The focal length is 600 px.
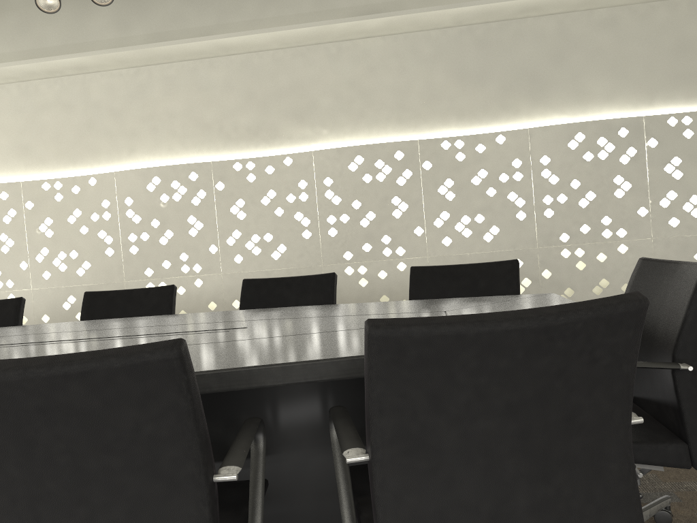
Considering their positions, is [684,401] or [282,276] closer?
[684,401]

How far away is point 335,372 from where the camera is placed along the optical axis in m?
1.10

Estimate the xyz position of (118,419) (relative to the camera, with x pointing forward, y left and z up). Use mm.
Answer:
(794, 302, -207)

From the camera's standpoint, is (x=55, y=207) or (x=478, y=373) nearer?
(x=478, y=373)

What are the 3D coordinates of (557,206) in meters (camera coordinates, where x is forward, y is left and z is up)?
(3.28, -1.14, 0.30)

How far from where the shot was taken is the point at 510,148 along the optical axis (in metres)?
3.30

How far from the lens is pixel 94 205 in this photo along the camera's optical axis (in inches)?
141

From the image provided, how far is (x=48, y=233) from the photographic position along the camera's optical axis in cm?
370

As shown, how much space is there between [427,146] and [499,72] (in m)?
0.57

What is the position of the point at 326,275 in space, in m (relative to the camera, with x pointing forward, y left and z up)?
(2.43, 0.09, -0.06)

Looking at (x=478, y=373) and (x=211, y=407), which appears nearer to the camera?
(x=478, y=373)

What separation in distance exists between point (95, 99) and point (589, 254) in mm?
3002

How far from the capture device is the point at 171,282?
357cm

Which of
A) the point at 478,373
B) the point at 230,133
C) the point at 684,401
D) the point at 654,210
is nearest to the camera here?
the point at 478,373

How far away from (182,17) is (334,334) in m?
2.85

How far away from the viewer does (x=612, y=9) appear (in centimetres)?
327

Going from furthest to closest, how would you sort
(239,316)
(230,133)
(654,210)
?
(230,133) → (654,210) → (239,316)

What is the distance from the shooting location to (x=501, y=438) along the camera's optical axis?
0.87 m

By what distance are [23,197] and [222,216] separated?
4.07ft

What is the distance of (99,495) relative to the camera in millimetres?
819

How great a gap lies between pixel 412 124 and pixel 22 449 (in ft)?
9.58

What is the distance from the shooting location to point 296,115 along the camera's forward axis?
349cm

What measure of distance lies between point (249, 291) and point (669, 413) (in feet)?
5.30
